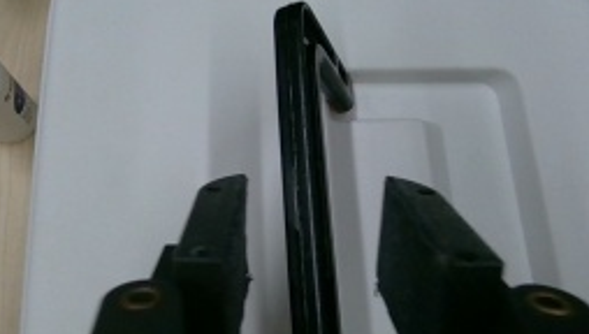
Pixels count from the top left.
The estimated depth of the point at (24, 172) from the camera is 10.8 inches.
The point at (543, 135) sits 6.2 inches from the camera.
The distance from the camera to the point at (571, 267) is 5.7 inches.
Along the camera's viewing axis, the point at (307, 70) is 3.9 inches out.
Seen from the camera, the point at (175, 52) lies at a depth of 5.9 inches.
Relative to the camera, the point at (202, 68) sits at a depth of 5.9 inches.
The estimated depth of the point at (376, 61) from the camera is 6.2 inches.
